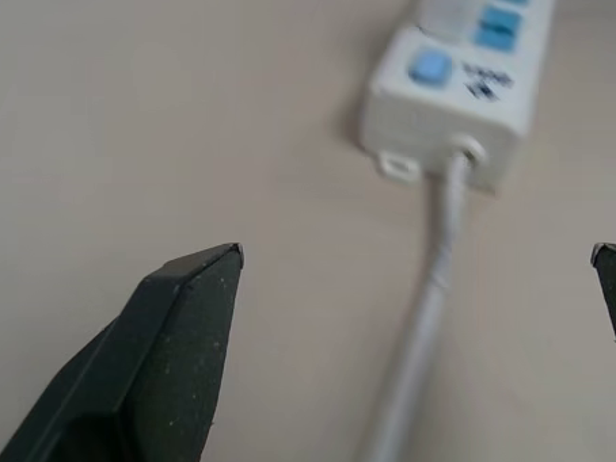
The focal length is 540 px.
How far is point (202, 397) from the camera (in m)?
0.080
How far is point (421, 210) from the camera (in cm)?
19.4
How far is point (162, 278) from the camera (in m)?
0.076
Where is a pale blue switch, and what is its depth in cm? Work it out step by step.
Pixel: (429, 69)
Edges: (409, 67), (451, 67)
Span in the image = 451 - 409 = 42 px
Actual span ≈ 1.5 cm
Depth = focal length × actual span / span in the image = 540 × 1.5 / 42 = 19.3 cm
